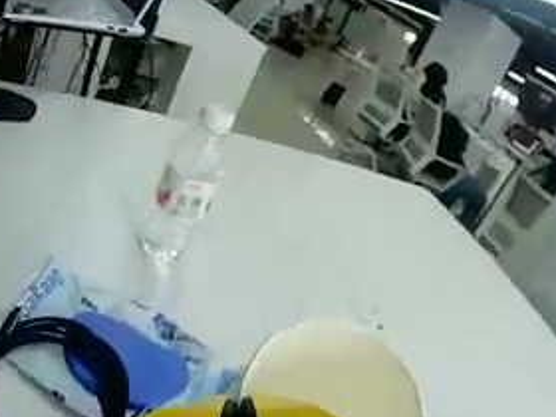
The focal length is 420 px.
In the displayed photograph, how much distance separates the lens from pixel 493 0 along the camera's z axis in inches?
168.10

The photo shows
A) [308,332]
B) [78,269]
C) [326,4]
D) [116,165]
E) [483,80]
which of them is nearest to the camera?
[308,332]

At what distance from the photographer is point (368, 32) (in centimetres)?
506.2

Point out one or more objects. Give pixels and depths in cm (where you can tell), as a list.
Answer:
- paper cup (336, 396): 12.8 cm
- blue-and-clear packet (134, 352)
- black coiled cable (42, 390)

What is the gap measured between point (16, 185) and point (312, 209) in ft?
1.572

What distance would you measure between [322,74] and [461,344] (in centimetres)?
494.5

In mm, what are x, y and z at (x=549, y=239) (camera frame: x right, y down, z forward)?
(885, 98, 1168)

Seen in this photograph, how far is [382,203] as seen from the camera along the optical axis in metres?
0.928

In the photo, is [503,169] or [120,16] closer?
[120,16]

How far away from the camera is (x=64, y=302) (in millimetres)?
325

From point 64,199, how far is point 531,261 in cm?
130.4

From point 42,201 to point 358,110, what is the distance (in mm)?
3775

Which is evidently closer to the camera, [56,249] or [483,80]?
[56,249]

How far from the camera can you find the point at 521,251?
1.214 metres

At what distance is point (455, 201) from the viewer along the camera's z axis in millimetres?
3230

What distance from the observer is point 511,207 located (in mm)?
2320

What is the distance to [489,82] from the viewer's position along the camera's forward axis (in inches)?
178.85

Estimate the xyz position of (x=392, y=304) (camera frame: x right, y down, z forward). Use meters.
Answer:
(0.171, 0.141, 0.600)
